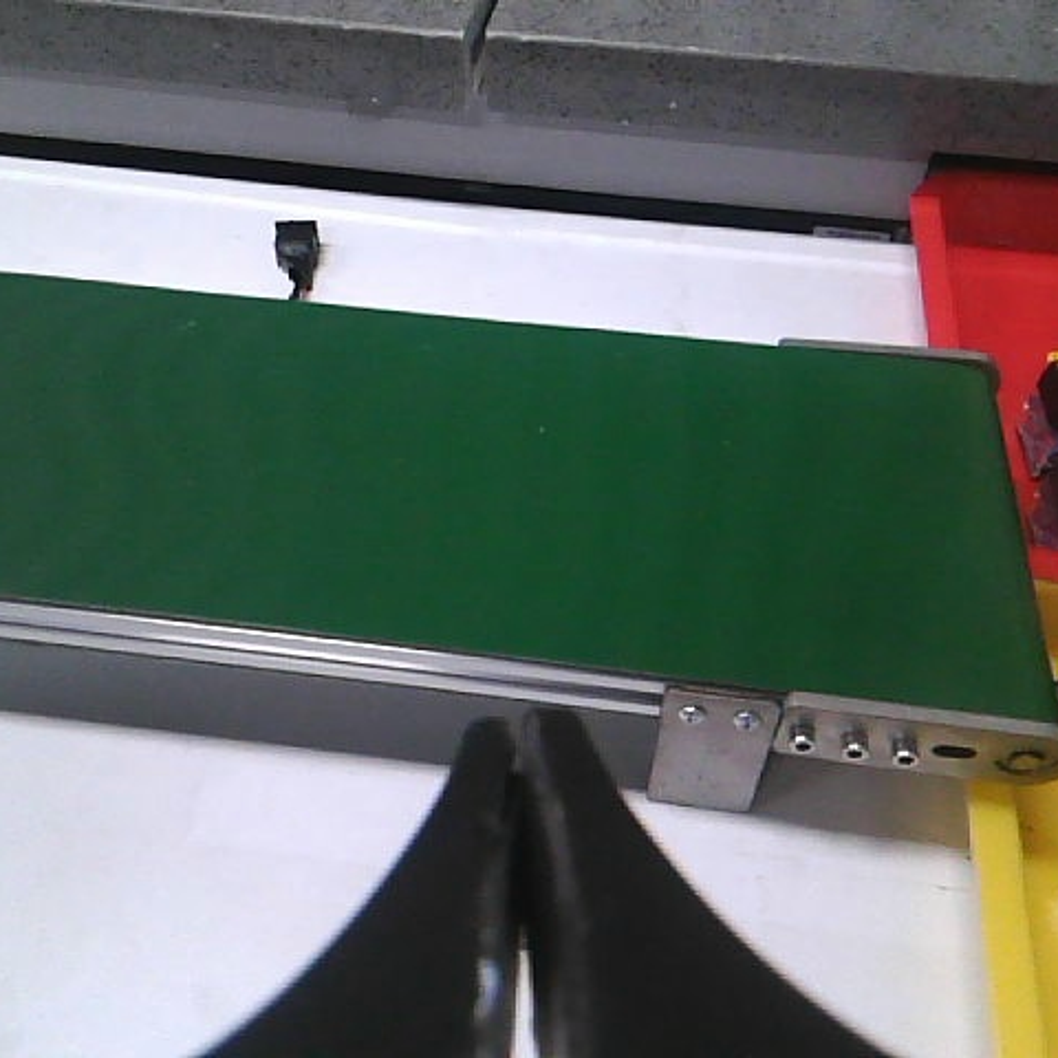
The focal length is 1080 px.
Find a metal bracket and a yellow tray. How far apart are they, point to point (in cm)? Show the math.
Metal bracket: at (715, 746), depth ≈ 32.8 cm
Yellow tray: at (1019, 926), depth ≈ 30.4 cm
Offset across the image ≈ 9.1 cm
Depth offset = 32.8 - 30.4 = 2.4 cm
Straight-line distance = √(offset across the image² + depth offset²) = √(9.1² + 2.4²) = 9.4 cm
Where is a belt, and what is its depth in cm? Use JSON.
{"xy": [369, 486], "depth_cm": 35.9}
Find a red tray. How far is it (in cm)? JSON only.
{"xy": [986, 265], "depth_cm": 53.7}
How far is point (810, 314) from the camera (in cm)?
52.0
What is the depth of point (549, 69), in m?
0.507
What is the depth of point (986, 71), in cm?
47.8
